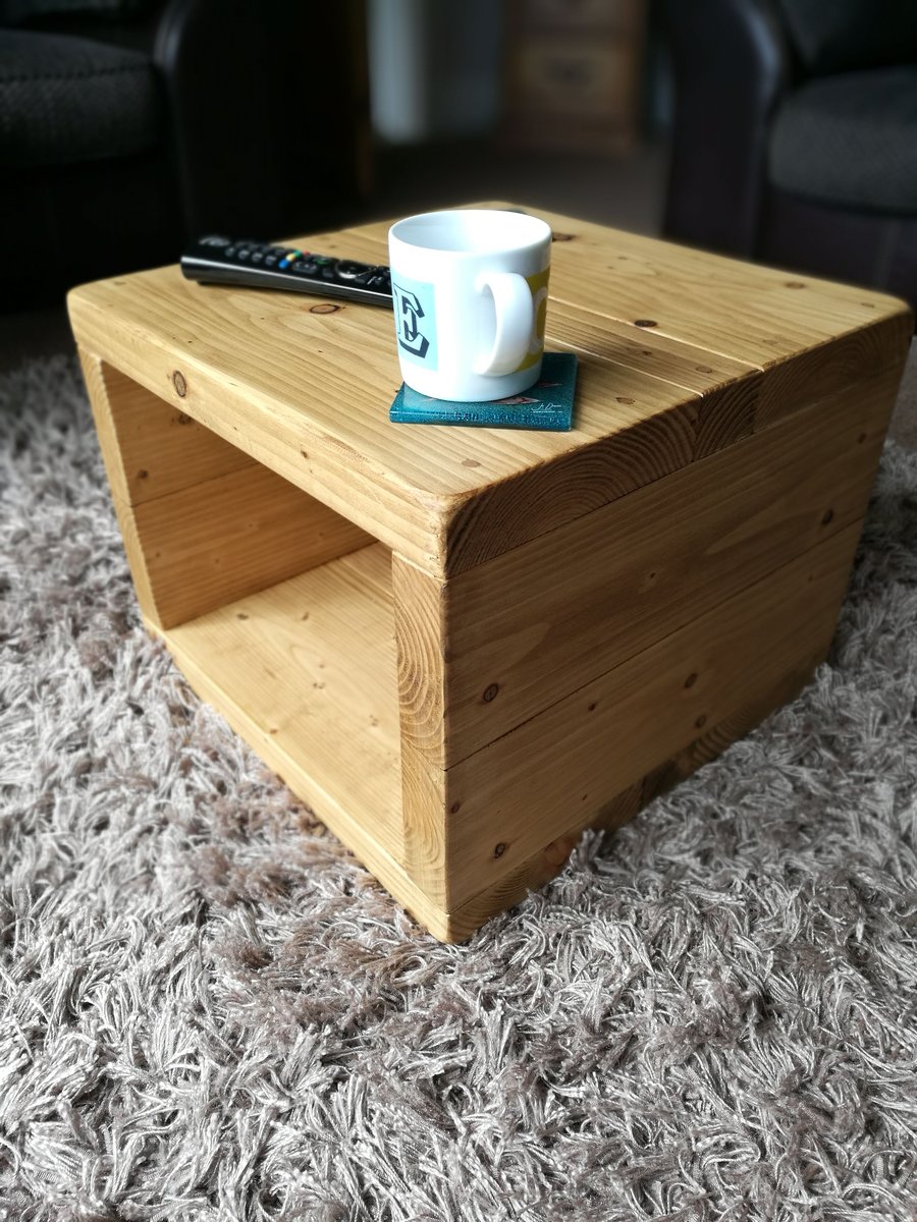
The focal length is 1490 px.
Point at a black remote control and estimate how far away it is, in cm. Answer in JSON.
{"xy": [286, 270], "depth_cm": 92.5}
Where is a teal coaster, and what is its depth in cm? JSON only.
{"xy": [501, 410], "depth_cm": 74.9}
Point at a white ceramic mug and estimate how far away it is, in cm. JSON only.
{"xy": [470, 300], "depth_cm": 72.3}
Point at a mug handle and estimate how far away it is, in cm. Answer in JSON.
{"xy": [507, 322], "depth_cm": 72.3}
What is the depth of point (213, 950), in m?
0.857
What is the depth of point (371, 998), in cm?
82.8
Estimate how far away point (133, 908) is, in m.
0.886
